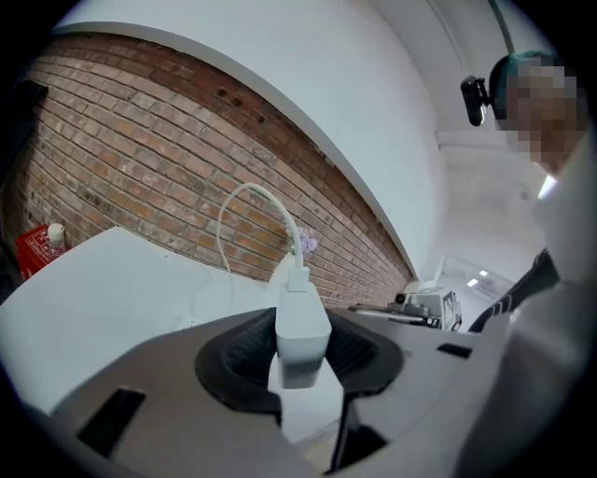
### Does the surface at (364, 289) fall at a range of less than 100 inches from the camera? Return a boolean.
True

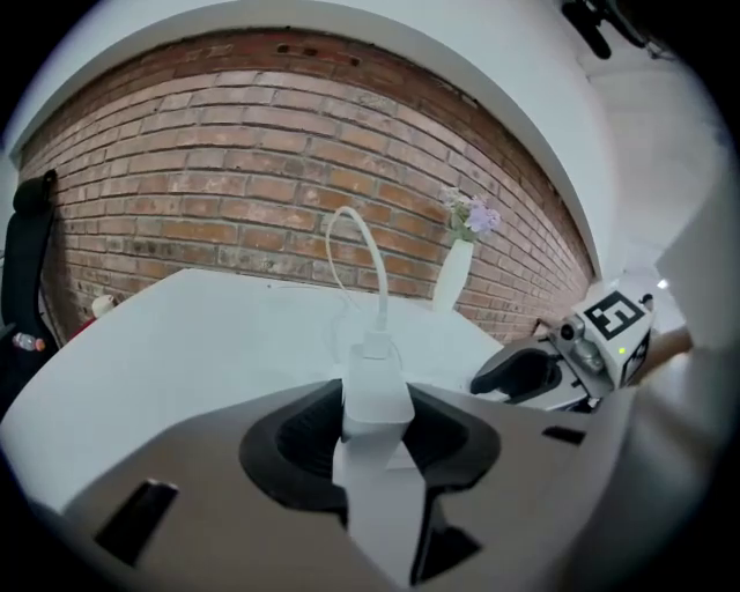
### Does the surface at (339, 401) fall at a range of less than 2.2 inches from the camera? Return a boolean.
False

